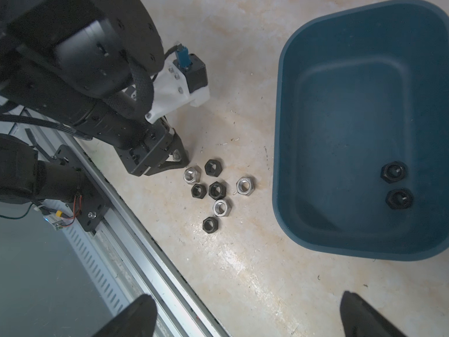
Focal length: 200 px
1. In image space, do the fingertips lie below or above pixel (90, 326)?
above
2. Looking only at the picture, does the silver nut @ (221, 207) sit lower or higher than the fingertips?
higher
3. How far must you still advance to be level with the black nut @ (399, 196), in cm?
13.2
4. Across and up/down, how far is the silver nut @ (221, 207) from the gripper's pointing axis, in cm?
4.6 left; 7.4 down
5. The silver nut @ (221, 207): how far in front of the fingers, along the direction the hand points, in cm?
19.2
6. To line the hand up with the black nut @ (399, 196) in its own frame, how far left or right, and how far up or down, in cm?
16.8 right; 2.1 down
